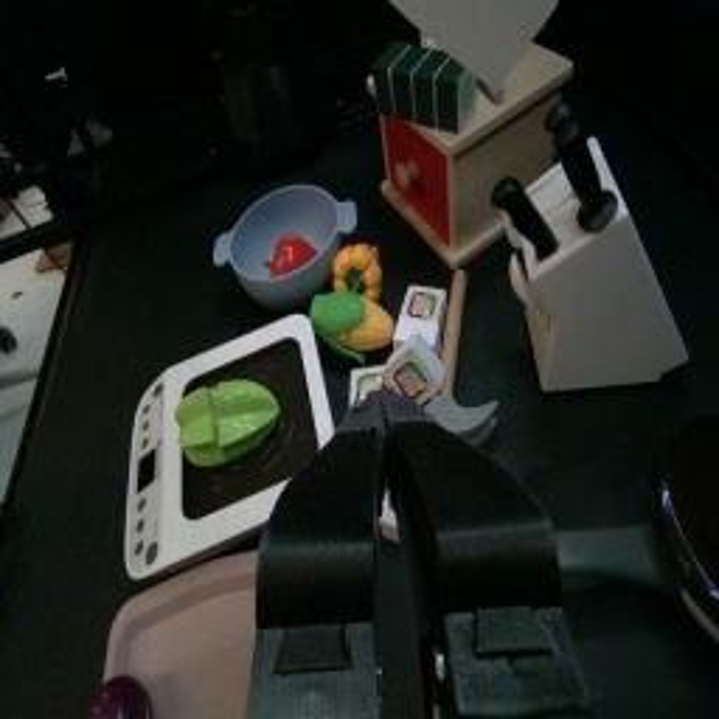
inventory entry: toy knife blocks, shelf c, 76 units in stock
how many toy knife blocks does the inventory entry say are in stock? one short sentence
the entry says there are 76 units in stock.
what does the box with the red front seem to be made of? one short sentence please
it looks like it's made of light wood, with the front painted red.
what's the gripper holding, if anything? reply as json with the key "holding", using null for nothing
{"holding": null}
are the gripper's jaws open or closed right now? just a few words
closed, or very nearly
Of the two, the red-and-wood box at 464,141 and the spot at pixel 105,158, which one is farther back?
spot at pixel 105,158
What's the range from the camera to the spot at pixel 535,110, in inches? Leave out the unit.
17.1
